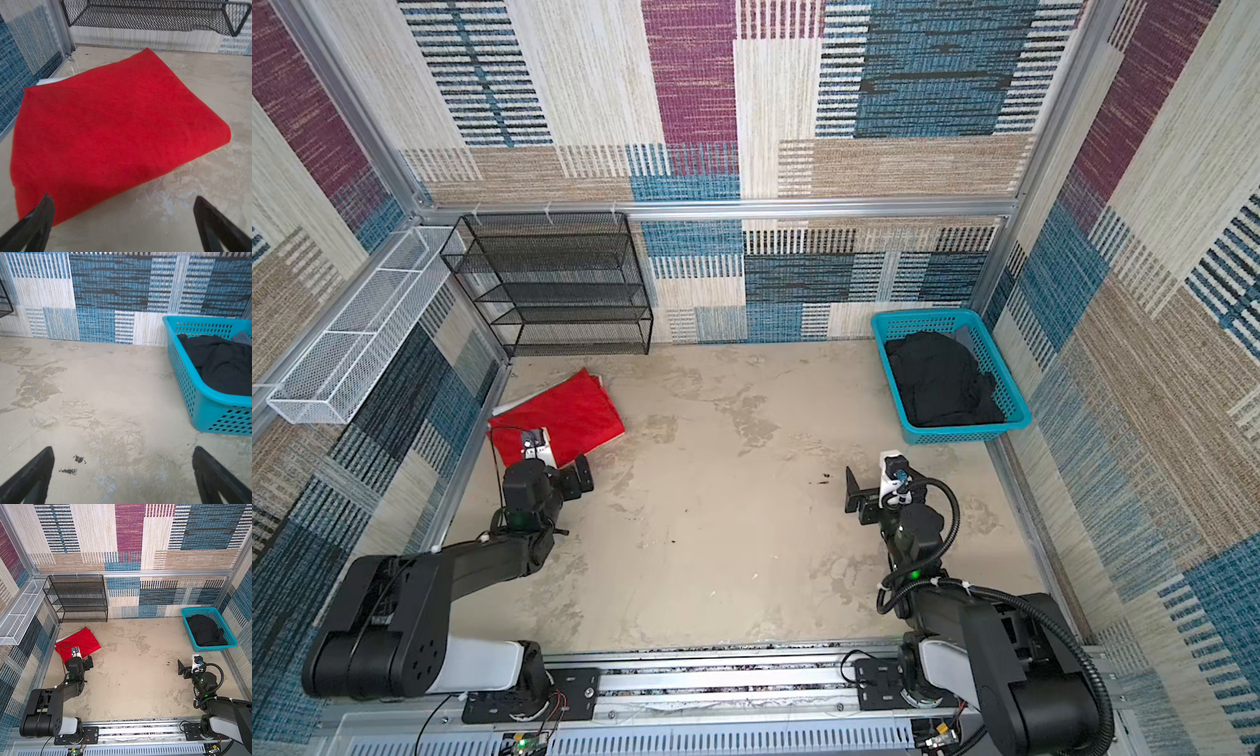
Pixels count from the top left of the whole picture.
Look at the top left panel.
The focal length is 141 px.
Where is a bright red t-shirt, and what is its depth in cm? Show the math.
Pixel: (115, 126)
Edge pixels: (9, 171), (187, 88)
Size in the image = √((187 - 9)² + (171 - 88)²) = 196 px
Actual size ≈ 23.5 cm
Depth = focal length × actual size / size in the image = 141 × 23.5 / 196 = 16.9 cm
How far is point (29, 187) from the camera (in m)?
0.138
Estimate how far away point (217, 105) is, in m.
0.255
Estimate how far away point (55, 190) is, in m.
0.138
